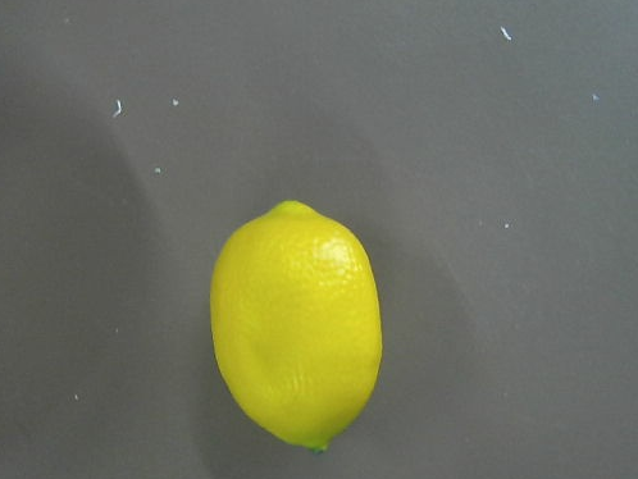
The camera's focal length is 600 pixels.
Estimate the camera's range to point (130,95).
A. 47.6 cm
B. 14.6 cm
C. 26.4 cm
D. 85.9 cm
C. 26.4 cm
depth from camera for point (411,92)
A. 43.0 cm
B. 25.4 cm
B. 25.4 cm
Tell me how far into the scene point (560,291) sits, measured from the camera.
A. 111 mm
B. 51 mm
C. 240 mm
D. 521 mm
C. 240 mm
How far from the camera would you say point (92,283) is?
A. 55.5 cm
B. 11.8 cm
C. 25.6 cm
C. 25.6 cm
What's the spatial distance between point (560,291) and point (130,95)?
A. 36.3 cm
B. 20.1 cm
B. 20.1 cm
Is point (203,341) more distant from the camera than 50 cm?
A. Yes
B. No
B. No
